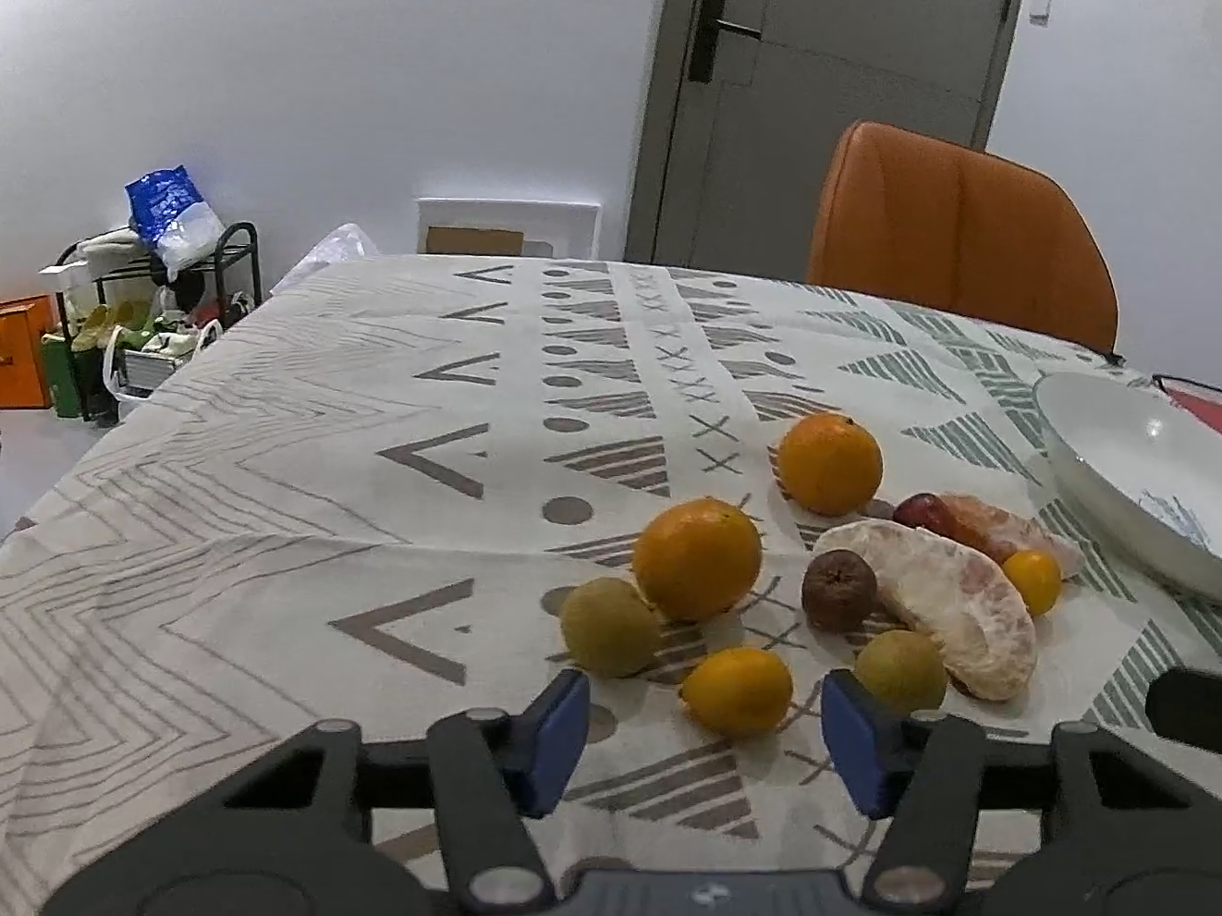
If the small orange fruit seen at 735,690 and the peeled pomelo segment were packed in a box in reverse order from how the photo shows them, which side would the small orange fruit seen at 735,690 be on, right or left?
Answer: Right
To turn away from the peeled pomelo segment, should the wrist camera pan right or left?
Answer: Left
